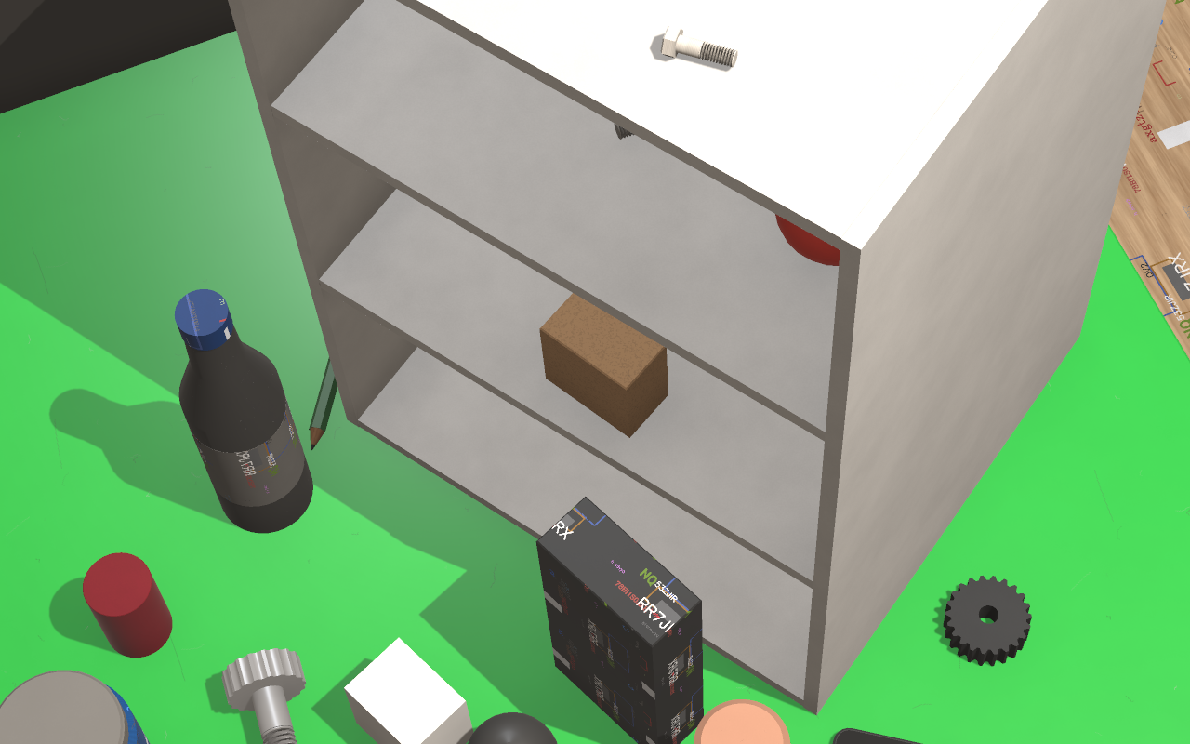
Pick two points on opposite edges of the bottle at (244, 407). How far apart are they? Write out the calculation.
Actual size: about 5.9 cm
Edge pixels: (189, 426), (285, 394)
Size in pixels = sqrt((285 - 189)^2 + (426 - 394)^2) = 101 px
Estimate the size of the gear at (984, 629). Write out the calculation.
Actual size: about 5.4 cm
Edge pixels: (978, 664), (995, 578)
Size in pixels = sqrt((995 - 978)^2 + (664 - 578)^2) = 88 px
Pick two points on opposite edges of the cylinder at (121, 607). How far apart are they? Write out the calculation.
Actual size: about 4.0 cm
Edge pixels: (96, 620), (158, 590)
Size in pixels = sqrt((158 - 96)^2 + (620 - 590)^2) = 69 px
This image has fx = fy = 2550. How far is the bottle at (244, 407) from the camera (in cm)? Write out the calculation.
Distance from the camera = focal length * actual size / size in pixels = 2550 * 5.9 / 101 = 149.0 cm
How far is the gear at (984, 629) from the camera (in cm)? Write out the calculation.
Distance from the camera = focal length * actual size / size in pixels = 2550 * 5.4 / 88 = 156.5 cm
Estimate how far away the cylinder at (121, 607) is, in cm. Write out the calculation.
Distance from the camera = focal length * actual size / size in pixels = 2550 * 4.0 / 69 = 147.8 cm
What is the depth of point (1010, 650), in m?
1.54
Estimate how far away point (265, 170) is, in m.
1.74
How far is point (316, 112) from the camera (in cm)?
131.2
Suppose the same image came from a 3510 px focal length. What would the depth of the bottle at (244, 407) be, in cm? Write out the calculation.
Distance from the camera = focal length * actual size / size in pixels = 3510 * 5.9 / 101 = 205.0 cm
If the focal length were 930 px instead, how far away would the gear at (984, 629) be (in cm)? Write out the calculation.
Distance from the camera = focal length * actual size / size in pixels = 930 * 5.4 / 88 = 57.1 cm
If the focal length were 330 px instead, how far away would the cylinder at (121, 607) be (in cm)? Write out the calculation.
Distance from the camera = focal length * actual size / size in pixels = 330 * 4.0 / 69 = 19.1 cm
